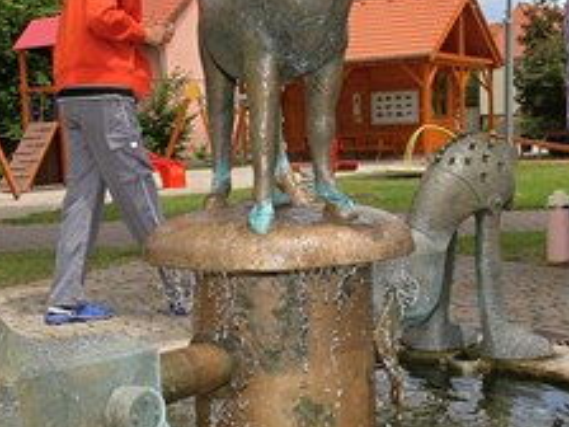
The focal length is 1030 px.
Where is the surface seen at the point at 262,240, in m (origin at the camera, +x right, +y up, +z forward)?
(-0.05, -0.06, 2.41)

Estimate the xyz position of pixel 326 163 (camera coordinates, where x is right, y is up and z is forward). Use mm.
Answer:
(113, 134, 2792)

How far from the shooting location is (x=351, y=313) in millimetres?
2698

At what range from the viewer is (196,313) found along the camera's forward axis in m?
2.72

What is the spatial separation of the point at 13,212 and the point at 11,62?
41.7 feet

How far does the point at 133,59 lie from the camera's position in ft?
16.4

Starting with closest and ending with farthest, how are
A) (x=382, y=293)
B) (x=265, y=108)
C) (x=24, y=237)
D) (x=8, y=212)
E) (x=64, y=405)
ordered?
(x=64, y=405)
(x=265, y=108)
(x=382, y=293)
(x=24, y=237)
(x=8, y=212)

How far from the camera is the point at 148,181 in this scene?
16.5 ft

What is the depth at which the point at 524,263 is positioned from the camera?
692 centimetres

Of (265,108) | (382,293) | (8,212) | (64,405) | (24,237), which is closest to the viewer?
(64,405)

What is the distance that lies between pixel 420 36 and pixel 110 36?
2303 cm

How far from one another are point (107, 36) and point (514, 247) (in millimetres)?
3925

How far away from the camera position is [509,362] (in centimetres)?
389

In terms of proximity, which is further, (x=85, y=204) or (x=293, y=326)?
(x=85, y=204)

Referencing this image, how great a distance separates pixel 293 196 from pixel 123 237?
6751 millimetres

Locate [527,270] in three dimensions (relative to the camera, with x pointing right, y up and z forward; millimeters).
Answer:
(1543, -363, 6585)

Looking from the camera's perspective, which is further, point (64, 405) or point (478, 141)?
point (478, 141)

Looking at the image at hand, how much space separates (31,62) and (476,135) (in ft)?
72.3

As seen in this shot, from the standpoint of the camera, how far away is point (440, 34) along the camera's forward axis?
88.5 feet

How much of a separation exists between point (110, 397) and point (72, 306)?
335 centimetres

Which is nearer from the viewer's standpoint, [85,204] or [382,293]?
[382,293]

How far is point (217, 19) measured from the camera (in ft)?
8.61

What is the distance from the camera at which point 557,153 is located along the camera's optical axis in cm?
2603
